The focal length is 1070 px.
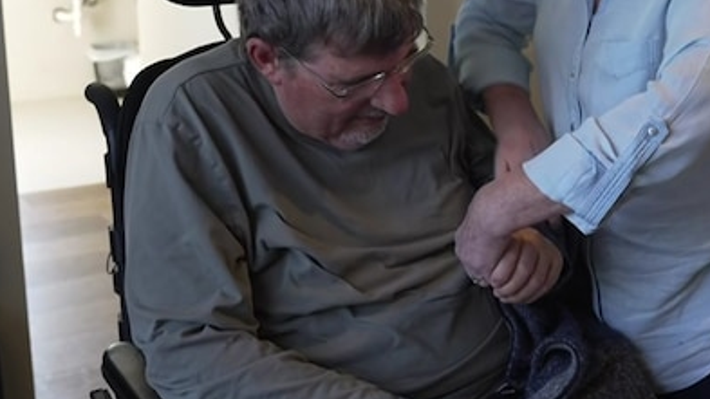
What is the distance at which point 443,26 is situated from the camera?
2.56 meters

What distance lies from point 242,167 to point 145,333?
203mm

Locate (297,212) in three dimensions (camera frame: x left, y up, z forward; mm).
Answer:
(64, -13, 1234)

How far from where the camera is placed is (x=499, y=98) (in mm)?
1360

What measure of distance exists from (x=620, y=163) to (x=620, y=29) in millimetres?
221

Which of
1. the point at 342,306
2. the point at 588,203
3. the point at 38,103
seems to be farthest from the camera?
the point at 38,103

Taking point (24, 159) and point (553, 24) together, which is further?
point (24, 159)

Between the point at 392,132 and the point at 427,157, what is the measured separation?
0.05m

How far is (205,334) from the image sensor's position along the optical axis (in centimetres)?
115

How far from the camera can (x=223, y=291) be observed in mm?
1157

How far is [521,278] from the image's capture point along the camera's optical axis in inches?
47.5

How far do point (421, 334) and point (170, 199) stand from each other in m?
0.33

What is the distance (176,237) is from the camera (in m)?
1.16

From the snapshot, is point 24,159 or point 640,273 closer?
point 640,273

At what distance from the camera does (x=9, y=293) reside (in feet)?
7.23

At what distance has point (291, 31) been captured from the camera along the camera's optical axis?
1.14 m

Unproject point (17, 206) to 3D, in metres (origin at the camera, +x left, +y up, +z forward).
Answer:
(0.65, -0.01, 2.16)

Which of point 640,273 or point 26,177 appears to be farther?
point 26,177

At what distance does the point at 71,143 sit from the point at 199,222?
428 cm

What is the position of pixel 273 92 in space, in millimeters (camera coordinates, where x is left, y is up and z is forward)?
(93, 124, 1249)

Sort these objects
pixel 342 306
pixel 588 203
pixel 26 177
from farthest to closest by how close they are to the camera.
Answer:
pixel 26 177 > pixel 342 306 > pixel 588 203

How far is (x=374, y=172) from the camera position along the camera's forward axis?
1.29 metres

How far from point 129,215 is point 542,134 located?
1.63 feet
